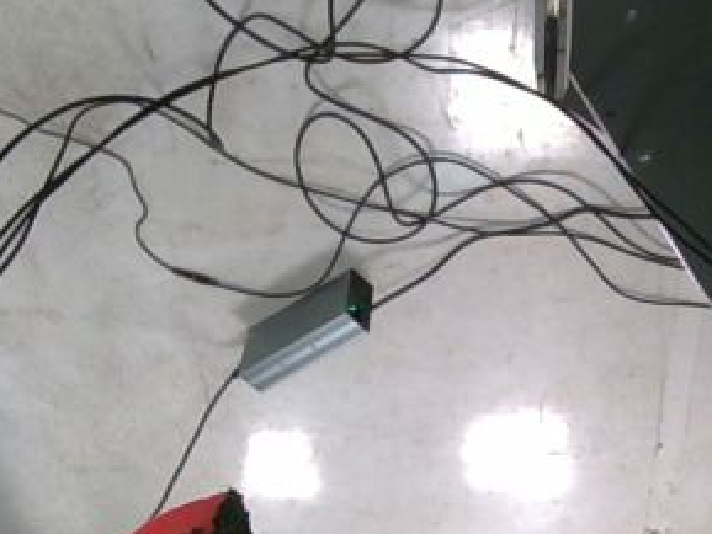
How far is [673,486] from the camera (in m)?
1.721

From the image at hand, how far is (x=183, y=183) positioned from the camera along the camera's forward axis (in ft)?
4.503

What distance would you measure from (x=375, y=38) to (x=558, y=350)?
1.968 feet

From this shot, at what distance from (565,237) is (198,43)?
0.555 metres

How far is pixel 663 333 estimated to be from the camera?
1.473m

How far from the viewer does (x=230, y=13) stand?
120.1 centimetres

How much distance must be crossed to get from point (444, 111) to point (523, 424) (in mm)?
631

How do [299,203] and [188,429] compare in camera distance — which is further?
[188,429]

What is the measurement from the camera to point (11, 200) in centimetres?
139.8

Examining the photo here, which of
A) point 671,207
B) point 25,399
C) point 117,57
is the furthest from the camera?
point 25,399

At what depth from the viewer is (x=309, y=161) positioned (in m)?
1.329

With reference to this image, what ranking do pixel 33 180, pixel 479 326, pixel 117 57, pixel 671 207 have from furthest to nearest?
pixel 479 326
pixel 33 180
pixel 117 57
pixel 671 207

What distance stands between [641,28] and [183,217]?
0.764m

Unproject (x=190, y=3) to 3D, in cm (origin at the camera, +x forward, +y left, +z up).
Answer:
(119.8, 18.8, 30.9)

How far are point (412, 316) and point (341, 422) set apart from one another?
28.2cm

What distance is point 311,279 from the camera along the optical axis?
146.3 centimetres

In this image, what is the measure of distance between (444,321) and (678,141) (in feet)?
2.175

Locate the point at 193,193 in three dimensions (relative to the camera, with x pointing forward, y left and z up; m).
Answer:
(1.384, 0.216, 0.100)

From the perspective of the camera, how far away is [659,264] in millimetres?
1385

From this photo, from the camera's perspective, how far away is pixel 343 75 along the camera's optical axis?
48.77 inches

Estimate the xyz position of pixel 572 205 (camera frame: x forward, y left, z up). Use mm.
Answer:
(1335, -305, 88)

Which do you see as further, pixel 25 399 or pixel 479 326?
pixel 25 399
